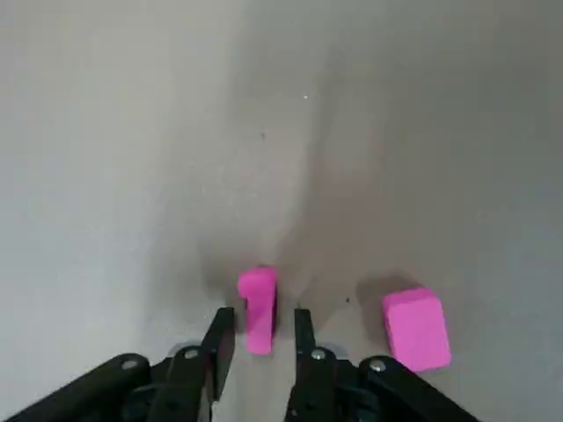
Query: Is the pink block near (415, 327) less than 20 cm away from where the picture was taken?
[a] Yes
[b] No
Result: [a]
Query: Can you tell how far the surface at (390, 15) is from the camera?
[a] 7 cm
[b] 3 cm
[c] 2 cm
[d] 14 cm
Result: [d]
Query: Length of the straight line joining the surface at (311, 334) and the pink block near (415, 327)?
[a] 54 cm
[b] 5 cm
[c] 25 cm
[d] 11 cm
Result: [b]
